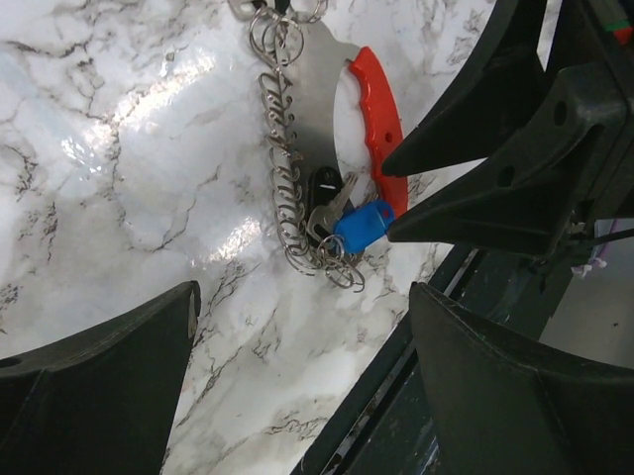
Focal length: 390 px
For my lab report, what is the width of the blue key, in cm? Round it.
2 cm
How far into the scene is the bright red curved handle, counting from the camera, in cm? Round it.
26 cm
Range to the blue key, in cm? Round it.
24 cm
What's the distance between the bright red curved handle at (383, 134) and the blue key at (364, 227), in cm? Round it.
7 cm
